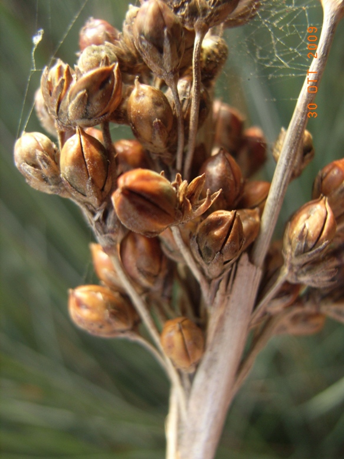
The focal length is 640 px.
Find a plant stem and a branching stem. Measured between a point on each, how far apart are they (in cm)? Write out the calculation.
Plant stem: pixel (219, 367), depth ≈ 4.6 cm
Branching stem: pixel (195, 99), depth ≈ 3.8 cm
Gap across the image ≈ 1.8 cm
Depth gap = 4.6 - 3.8 = 0.8 cm
Distance = √(gap across the image² + depth gap²) = √(1.8² + 0.8²) = 2.0 cm
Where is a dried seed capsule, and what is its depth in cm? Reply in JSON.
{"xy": [85, 167], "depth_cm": 3.8}
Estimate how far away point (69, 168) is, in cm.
3.8
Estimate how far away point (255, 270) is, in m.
0.044
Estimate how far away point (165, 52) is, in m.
0.039
